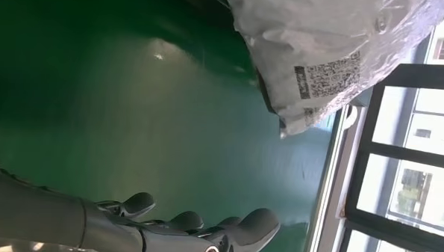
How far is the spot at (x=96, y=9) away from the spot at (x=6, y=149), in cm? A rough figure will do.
15 cm
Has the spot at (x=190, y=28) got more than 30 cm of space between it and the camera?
Yes
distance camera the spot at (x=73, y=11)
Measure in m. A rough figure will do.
0.28 m
